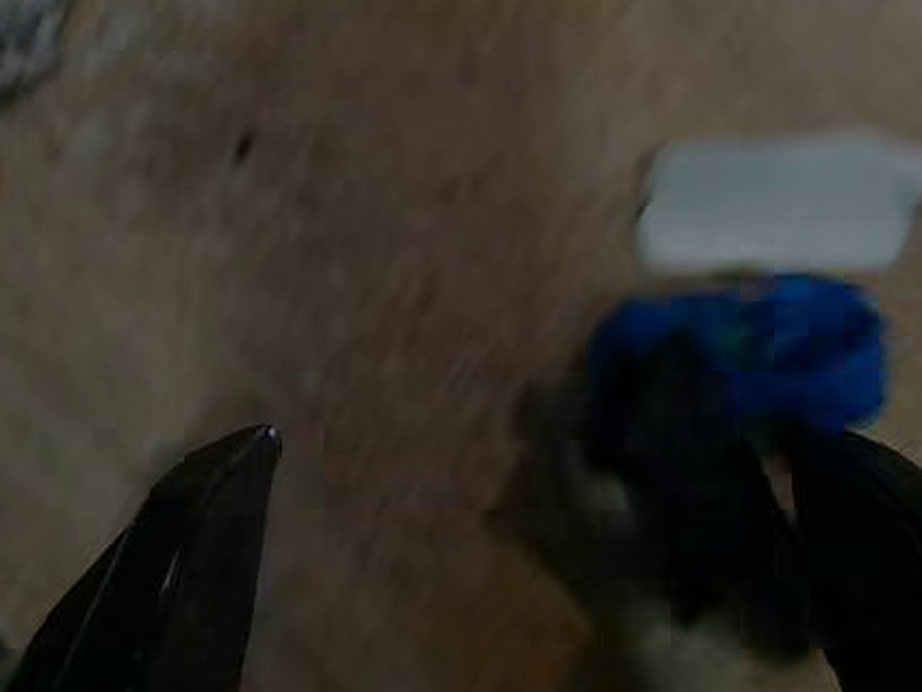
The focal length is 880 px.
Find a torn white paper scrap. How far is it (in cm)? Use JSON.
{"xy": [821, 200], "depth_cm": 12.2}
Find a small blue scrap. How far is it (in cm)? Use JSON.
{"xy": [797, 348], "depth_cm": 10.8}
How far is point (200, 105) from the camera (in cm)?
12.9
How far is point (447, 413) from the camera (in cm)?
12.5
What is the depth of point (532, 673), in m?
0.122
